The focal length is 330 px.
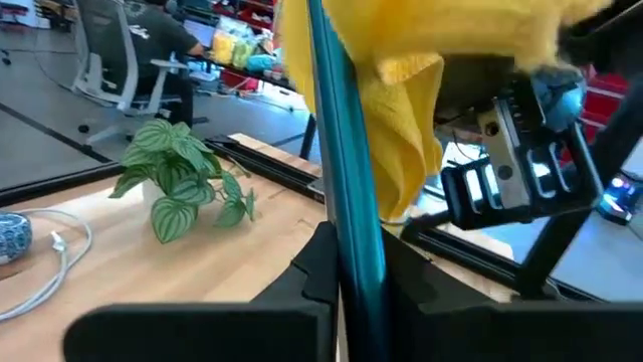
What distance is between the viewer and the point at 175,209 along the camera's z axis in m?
0.45

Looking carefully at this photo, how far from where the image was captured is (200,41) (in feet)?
7.70

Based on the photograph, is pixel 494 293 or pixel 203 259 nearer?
pixel 203 259

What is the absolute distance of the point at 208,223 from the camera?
0.56 meters

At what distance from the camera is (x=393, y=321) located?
0.250 feet

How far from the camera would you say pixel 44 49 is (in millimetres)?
3539

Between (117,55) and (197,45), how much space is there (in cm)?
51.8

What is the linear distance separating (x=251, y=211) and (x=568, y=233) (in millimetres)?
550

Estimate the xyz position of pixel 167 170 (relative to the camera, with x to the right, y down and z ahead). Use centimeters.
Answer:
(-22.7, -2.0, 46.9)

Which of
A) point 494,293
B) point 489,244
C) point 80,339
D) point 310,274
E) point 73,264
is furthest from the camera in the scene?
point 489,244

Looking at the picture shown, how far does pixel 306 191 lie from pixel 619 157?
1.790 feet

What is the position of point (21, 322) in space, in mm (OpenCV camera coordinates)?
(-309, 141, 330)

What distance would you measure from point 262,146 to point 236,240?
0.43 m

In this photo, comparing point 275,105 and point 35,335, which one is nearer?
point 35,335

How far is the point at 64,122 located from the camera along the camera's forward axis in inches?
96.86

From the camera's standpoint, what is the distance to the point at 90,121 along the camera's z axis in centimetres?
259.4

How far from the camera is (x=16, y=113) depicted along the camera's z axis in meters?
2.41

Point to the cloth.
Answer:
(412,92)
